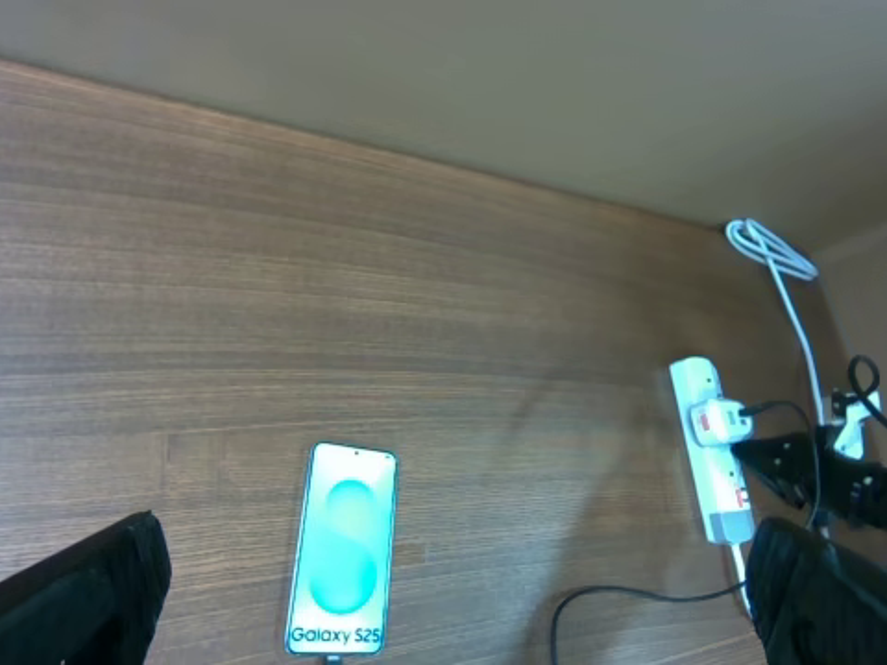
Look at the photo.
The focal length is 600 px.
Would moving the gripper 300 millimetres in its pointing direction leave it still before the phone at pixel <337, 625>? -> No.
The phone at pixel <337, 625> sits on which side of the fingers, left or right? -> Left.
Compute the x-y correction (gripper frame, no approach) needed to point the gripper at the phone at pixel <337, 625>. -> 90 millimetres left / 293 millimetres down.
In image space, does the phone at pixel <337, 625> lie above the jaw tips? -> No.
